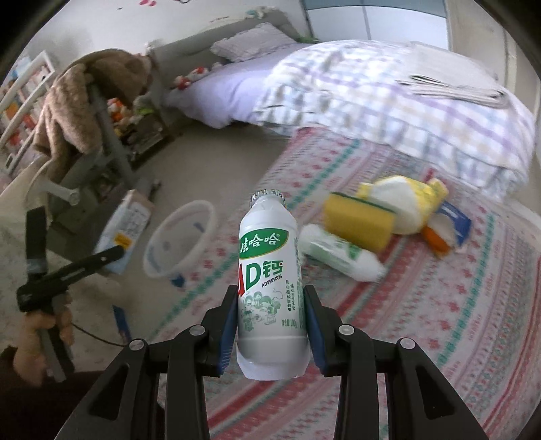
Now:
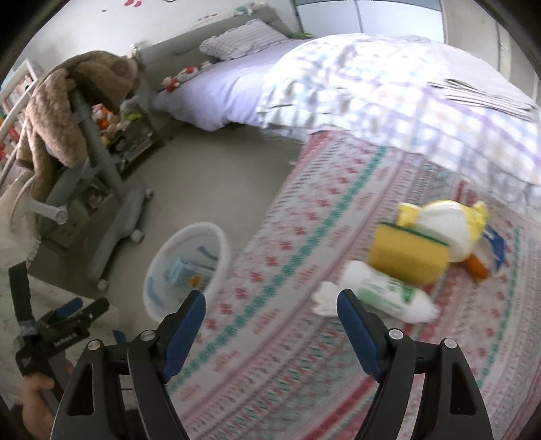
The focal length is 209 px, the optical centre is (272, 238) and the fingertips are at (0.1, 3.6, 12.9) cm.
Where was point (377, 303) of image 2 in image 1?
[327, 259]
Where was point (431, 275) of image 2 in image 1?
[379, 238]
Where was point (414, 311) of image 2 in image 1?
[360, 268]
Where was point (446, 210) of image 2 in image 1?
[395, 183]
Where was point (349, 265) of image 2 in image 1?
[305, 227]
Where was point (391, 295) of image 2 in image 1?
[338, 251]
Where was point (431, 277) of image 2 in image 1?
[380, 241]
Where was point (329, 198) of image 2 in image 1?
[302, 181]
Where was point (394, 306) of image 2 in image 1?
[341, 262]
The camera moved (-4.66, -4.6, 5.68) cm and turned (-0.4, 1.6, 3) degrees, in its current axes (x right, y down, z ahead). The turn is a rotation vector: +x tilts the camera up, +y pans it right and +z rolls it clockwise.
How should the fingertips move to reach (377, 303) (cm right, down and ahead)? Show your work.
Match in image 1: (327, 259)
Lens distortion: too large to triangulate
Depth ≈ 18.3 cm
Right of the camera ≈ 10.6 cm
Down from the camera ≈ 6.5 cm
Offset = (right, down, depth) − fingertips = (10.6, 6.5, 18.3) − (0.1, 3.6, 12.9) = (10.5, 2.9, 5.4) cm
If I closed now, would that point be between the fingertips? no
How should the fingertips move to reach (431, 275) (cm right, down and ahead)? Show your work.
Match in image 1: (379, 238)
Lens distortion: too large to triangulate
Depth ≈ 16.7 cm
Right of the camera ≈ 16.4 cm
Down from the camera ≈ 3.8 cm
Offset = (right, down, depth) − fingertips = (16.4, 3.8, 16.7) − (0.1, 3.6, 12.9) = (16.3, 0.2, 3.8) cm
If I closed now, would that point be between the fingertips? no
